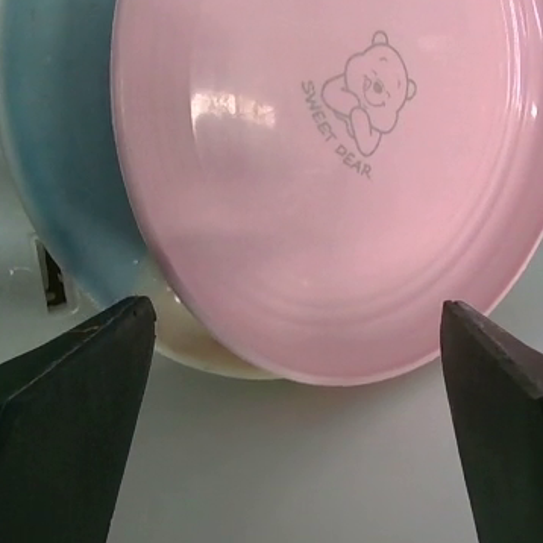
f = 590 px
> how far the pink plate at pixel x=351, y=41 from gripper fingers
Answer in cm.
My estimate: 9.9cm.
